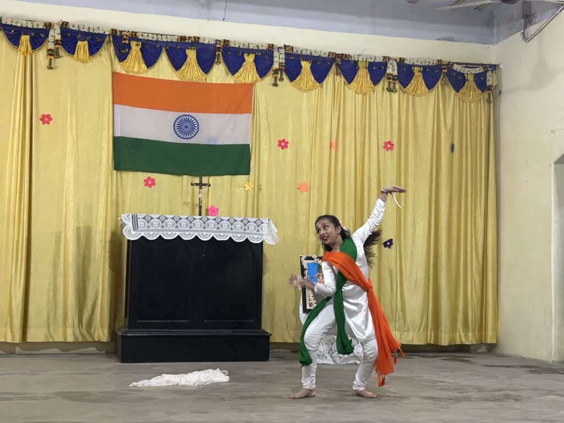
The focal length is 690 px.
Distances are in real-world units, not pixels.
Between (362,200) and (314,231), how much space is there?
2.18 feet

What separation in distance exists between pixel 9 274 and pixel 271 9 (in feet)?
12.7

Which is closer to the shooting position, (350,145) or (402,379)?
(402,379)

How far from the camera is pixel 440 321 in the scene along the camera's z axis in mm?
7496

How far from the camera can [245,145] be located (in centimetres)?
721

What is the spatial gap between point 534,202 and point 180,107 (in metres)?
3.83

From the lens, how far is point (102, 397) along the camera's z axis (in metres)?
4.36

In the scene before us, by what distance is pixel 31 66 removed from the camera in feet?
22.2

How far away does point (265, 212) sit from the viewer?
7234 mm

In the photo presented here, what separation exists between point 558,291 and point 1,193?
5.54m

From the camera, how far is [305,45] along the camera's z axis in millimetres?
7523

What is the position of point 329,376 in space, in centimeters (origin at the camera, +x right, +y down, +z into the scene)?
(39, 134, 559)

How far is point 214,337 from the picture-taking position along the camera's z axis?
6215 millimetres

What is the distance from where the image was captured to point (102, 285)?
266 inches

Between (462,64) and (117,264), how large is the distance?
4410mm

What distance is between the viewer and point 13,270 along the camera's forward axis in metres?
6.53

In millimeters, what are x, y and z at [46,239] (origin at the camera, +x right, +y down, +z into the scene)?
(-2288, 270, 6672)

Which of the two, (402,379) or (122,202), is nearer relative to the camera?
(402,379)

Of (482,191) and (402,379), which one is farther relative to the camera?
(482,191)

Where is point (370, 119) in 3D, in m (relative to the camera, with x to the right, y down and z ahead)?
(0.98, -1.02, 7.57)

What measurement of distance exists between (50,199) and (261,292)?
7.41 ft
